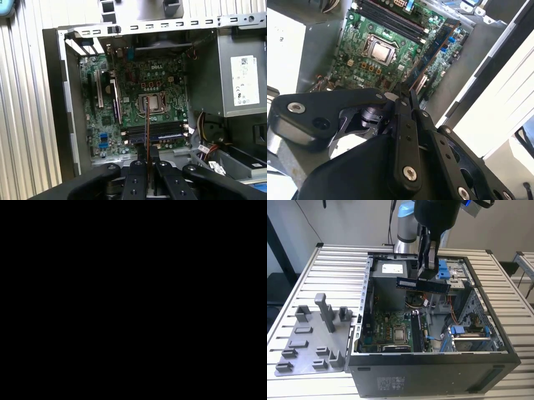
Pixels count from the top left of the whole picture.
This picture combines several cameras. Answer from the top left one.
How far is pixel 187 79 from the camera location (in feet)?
1.331

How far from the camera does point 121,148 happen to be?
401 mm

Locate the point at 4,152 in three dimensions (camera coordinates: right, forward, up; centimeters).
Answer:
(-31.9, 40.1, -12.5)

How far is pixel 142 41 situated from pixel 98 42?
87mm

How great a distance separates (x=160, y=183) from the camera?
0.331 ft

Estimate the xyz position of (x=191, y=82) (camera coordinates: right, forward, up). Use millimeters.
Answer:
(134, 383, 44)

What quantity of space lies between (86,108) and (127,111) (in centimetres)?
9.5

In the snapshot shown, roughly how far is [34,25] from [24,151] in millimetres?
306

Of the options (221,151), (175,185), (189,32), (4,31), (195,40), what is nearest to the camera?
(175,185)

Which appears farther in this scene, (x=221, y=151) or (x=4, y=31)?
(x=4, y=31)

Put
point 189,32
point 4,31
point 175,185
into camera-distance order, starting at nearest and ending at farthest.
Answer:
point 175,185 → point 189,32 → point 4,31

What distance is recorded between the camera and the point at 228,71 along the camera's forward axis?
0.260 m

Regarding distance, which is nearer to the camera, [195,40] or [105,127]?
[195,40]

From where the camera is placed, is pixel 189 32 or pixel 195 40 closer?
pixel 189 32

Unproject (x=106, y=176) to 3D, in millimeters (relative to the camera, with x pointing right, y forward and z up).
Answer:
(-16, 99, -45)

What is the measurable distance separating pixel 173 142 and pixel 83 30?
1.036 feet

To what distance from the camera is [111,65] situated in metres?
0.387

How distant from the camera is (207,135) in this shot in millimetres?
421

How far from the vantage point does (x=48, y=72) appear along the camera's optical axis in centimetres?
23.3

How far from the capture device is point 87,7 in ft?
1.289

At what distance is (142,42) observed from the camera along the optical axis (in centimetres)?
25.9

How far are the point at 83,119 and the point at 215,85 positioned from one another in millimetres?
280

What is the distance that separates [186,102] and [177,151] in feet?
0.413
